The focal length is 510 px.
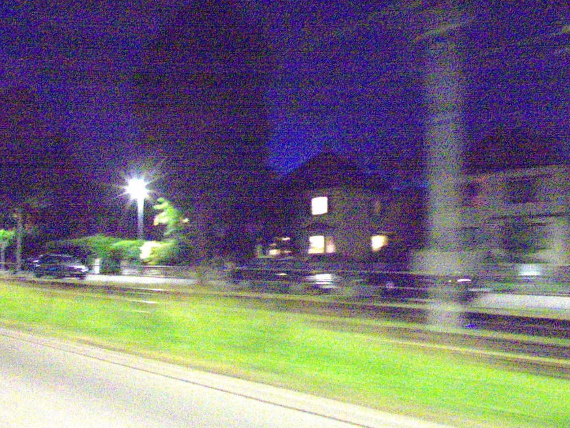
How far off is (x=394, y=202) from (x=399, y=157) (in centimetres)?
773

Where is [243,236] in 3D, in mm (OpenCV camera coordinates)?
(-2744, 1459, 33689)

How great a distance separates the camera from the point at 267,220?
38.8m

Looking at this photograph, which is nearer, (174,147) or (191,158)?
(191,158)

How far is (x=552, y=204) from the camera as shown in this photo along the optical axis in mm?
28046

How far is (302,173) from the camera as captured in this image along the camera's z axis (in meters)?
43.4

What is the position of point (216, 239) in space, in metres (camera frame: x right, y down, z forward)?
(-4.64, 1.71, 34.27)

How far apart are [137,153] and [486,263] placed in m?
20.7

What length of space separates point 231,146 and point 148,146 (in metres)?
4.84

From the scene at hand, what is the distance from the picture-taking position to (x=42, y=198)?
118 feet

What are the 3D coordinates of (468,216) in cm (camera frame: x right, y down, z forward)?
(1116, 18, 3108)

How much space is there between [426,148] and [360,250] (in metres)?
16.5

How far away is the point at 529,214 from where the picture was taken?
28790mm

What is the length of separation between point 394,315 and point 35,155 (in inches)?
1205

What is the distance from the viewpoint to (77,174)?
74.3m

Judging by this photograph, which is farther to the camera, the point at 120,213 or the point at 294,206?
the point at 120,213

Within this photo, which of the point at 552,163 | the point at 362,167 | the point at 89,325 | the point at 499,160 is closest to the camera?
the point at 89,325

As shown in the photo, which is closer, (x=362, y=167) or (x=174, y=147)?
(x=174, y=147)

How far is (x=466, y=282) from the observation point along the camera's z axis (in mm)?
9497

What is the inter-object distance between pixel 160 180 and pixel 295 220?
57.9 ft

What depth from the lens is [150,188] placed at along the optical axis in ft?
77.5

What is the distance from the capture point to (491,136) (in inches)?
1328

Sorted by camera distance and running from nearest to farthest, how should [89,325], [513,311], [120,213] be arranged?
[89,325] → [513,311] → [120,213]
